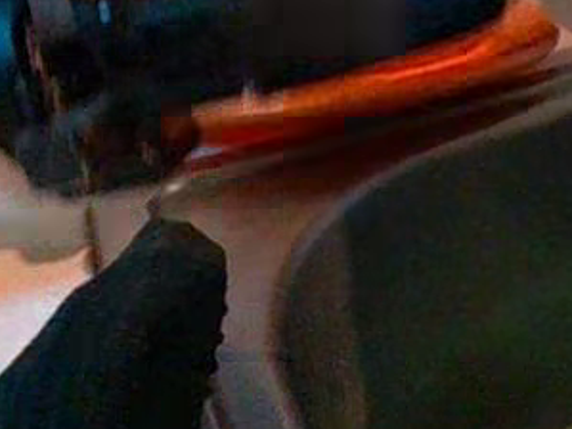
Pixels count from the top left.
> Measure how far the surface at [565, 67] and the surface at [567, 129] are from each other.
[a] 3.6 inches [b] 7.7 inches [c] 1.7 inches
c
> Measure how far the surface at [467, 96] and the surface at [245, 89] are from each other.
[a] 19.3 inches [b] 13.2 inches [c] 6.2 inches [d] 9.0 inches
c
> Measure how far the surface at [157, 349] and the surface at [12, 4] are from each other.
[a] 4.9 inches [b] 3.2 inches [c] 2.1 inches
a
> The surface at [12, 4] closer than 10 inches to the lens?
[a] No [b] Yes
b
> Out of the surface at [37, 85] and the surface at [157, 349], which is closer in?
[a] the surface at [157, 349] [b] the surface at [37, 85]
a
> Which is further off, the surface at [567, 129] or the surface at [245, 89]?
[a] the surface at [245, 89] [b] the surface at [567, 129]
b
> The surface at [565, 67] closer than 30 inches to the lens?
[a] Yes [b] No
a
